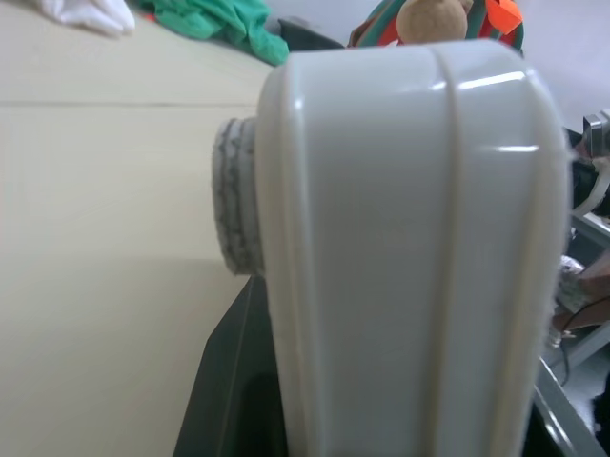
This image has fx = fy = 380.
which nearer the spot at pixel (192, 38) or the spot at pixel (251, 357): the spot at pixel (251, 357)
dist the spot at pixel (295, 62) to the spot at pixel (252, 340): 4.5 cm
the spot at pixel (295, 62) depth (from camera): 5.4 cm
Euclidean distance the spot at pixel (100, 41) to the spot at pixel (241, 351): 50.5 cm
